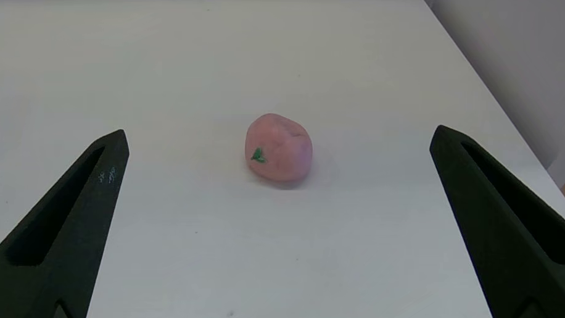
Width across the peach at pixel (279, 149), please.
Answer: Just about 5.6 cm.
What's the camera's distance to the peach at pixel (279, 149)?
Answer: It's about 31.5 cm away.
